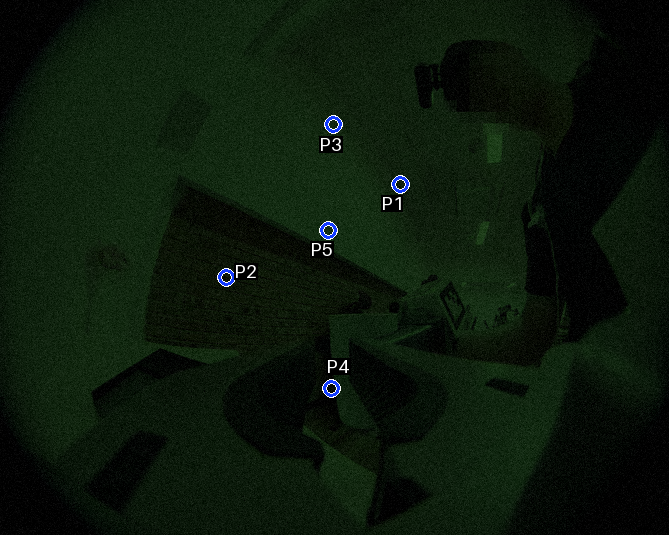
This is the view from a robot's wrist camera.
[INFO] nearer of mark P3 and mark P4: Mark P3.
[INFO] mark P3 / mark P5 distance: 101 cm.
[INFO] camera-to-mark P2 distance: 72 cm.
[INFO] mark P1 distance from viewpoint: 230 cm.
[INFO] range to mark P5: 112 cm.
